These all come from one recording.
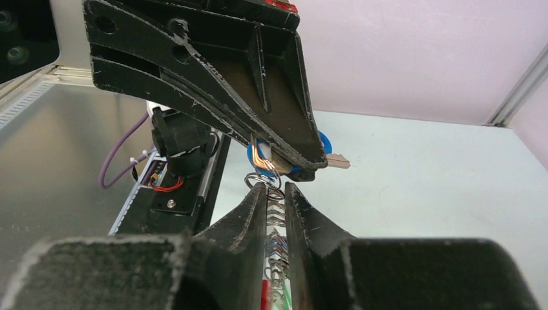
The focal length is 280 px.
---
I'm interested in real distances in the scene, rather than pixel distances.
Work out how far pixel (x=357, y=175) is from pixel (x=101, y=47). Roughly 50.1 cm
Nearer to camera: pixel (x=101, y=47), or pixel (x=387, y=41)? Pixel (x=101, y=47)
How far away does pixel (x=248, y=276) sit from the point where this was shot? Roughly 6.2 cm
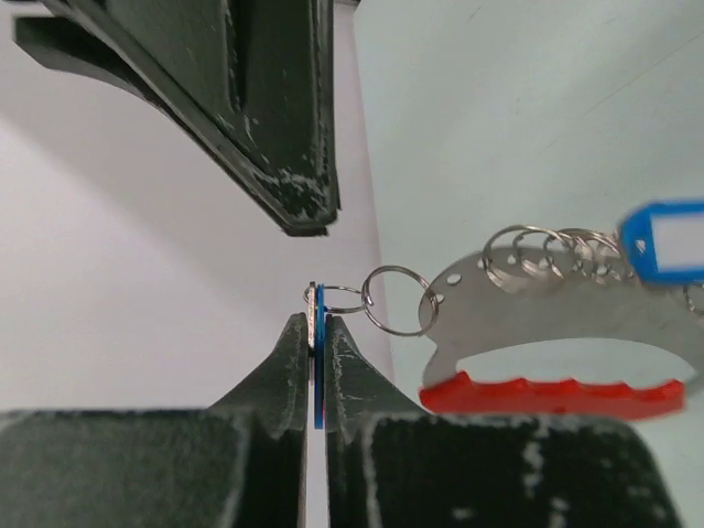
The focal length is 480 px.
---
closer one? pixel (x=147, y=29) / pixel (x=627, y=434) Pixel (x=627, y=434)
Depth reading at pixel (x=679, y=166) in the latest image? Roughly 34.9 cm
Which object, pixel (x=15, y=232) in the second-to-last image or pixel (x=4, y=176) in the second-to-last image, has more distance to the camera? Pixel (x=4, y=176) in the second-to-last image
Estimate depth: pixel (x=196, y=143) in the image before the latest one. Roughly 44.9 cm
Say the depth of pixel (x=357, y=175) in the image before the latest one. Roughly 55.7 cm
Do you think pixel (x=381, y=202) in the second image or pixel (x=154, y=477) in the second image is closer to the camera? Pixel (x=154, y=477) in the second image
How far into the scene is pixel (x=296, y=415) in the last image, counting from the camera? Roughly 7.4 cm
